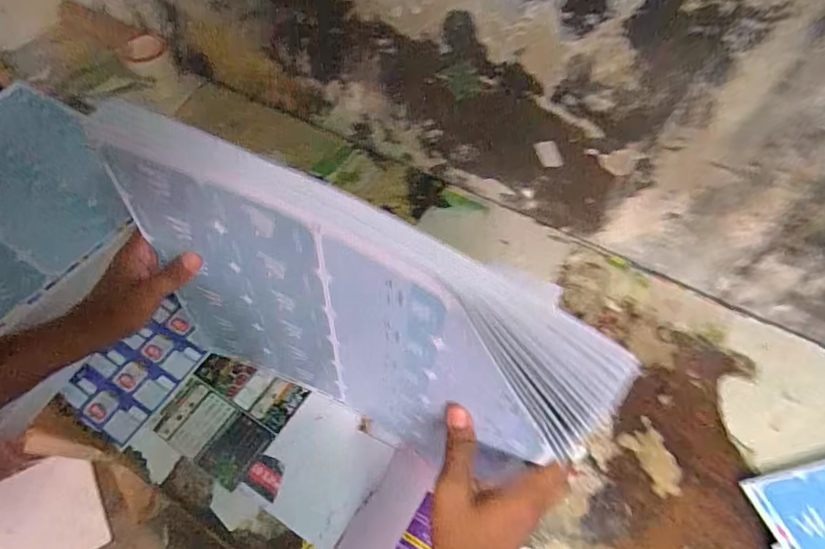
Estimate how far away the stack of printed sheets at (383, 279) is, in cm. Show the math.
Edge pixels: (87, 134), (627, 389)
Actual size: about 53.1 cm
Size in the image = sqrt((627 - 87)^2 + (389 - 134)^2) = 597 px
Focal length: about 500 px
Distance from the camera = focal length * actual size / size in the image = 500 * 53.1 / 597 = 44.5 cm
